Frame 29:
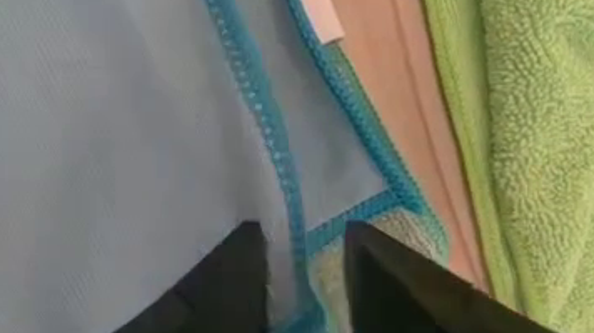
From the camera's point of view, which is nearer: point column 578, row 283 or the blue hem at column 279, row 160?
blue hem at column 279, row 160

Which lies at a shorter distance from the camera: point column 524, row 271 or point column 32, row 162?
point column 32, row 162

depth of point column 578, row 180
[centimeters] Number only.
18.5

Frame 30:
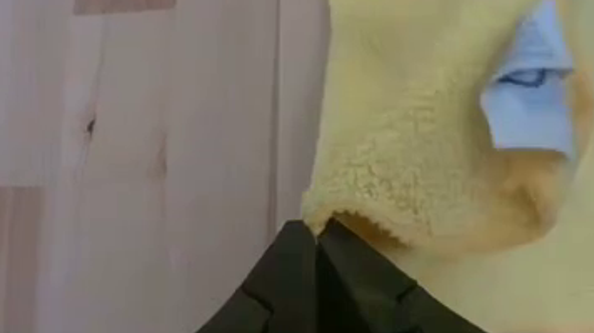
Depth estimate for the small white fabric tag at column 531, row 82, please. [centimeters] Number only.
16.6

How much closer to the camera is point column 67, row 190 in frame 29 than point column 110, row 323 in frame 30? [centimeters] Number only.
6.2

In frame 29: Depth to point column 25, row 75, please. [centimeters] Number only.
13.4

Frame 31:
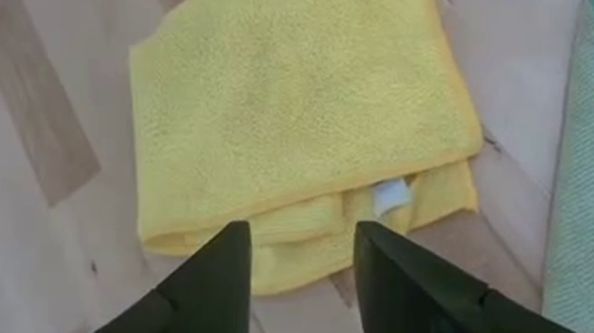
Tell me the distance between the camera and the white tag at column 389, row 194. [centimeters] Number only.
26.8

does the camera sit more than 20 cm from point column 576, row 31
yes

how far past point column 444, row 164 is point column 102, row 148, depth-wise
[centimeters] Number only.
7.0

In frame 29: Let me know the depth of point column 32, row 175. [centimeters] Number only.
13.6

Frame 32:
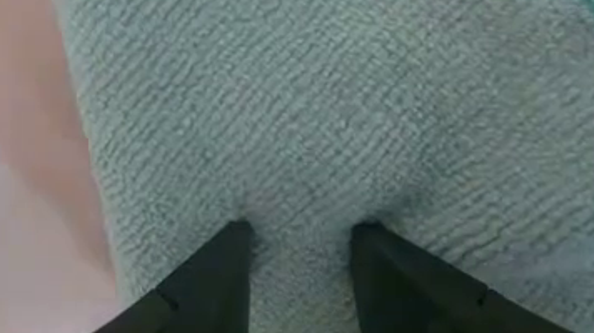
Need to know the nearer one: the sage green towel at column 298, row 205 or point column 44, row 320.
sage green towel at column 298, row 205

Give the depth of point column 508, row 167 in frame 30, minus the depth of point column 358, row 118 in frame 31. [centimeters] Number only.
-10.7

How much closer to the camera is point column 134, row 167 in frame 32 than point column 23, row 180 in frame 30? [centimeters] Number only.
10.5

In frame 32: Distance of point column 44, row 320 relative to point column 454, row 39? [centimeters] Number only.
11.0

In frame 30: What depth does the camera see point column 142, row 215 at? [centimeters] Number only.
20.5

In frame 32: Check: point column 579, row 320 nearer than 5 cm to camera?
no

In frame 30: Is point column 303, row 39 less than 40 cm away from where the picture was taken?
yes

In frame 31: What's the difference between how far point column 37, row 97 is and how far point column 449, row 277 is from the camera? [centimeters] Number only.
27.2

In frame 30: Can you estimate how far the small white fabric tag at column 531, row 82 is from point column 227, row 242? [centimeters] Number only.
11.4

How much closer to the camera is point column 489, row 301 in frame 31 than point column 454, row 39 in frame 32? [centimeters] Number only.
2.0

